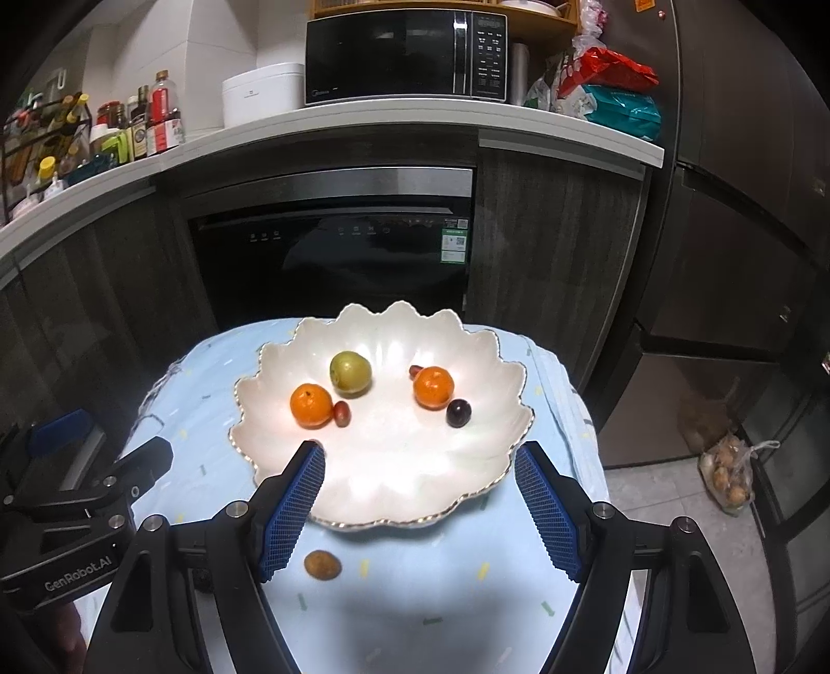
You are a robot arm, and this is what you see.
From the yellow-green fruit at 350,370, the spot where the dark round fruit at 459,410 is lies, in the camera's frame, 11 centimeters right, 4 centimeters down and 2 centimeters back.
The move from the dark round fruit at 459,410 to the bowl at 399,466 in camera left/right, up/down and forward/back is 6 centimeters left, 5 centimeters down and 3 centimeters back.
